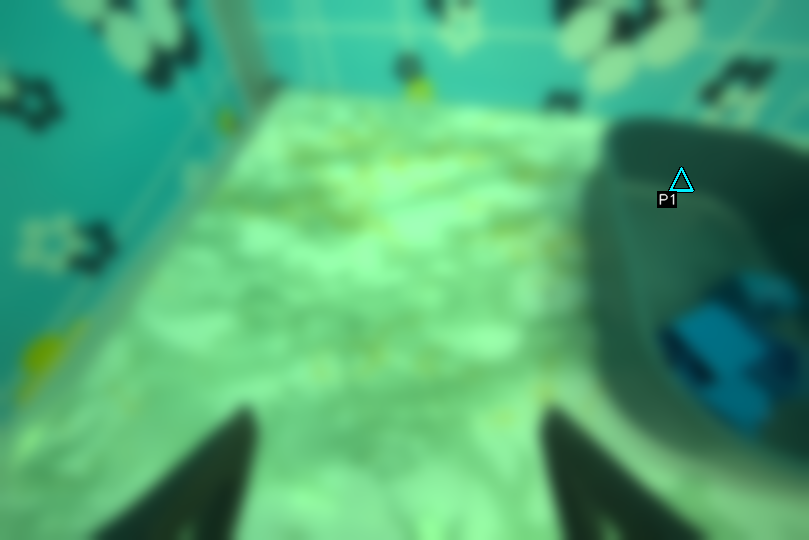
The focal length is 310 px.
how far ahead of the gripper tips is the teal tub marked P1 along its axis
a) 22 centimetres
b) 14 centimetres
a
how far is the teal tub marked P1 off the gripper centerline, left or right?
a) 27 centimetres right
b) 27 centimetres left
a
